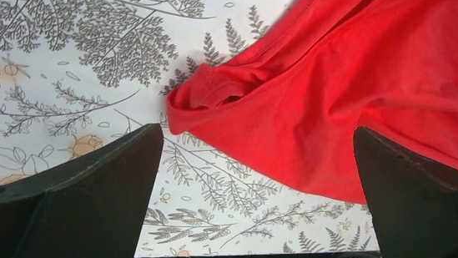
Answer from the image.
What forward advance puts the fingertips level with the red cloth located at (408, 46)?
About 11.1 centimeters
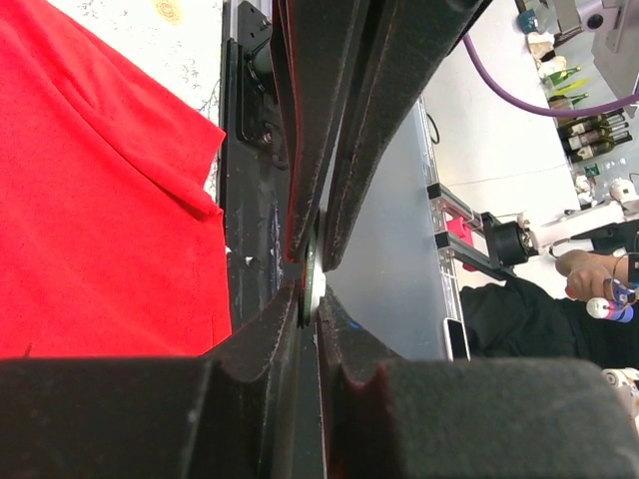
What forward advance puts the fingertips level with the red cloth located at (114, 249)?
About 8.9 centimeters
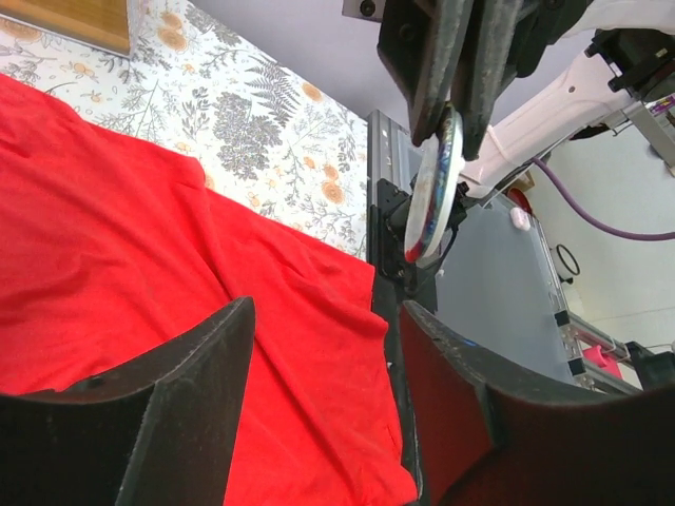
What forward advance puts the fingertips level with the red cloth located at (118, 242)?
About 16.7 centimeters
